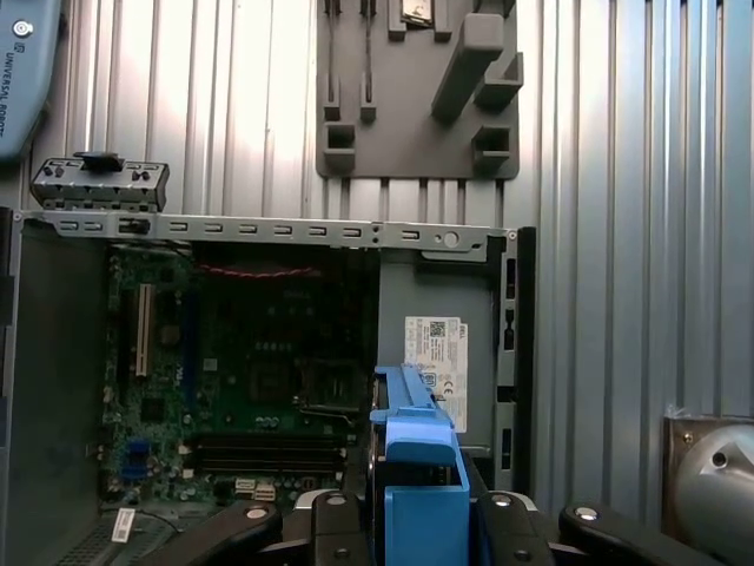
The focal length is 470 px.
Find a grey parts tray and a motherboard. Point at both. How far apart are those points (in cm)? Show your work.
Grey parts tray: pixel (436, 112), depth ≈ 46.1 cm
Motherboard: pixel (237, 386), depth ≈ 44.2 cm
Gap across the image ≈ 32.8 cm
Depth gap = 46.1 - 44.2 = 1.9 cm
Distance = sqrt(gap across the image^2 + depth gap^2) = sqrt(32.8^2 + 1.9^2) = 32.9 cm
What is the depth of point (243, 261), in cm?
30.5
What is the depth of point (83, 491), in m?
0.413
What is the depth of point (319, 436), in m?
0.444
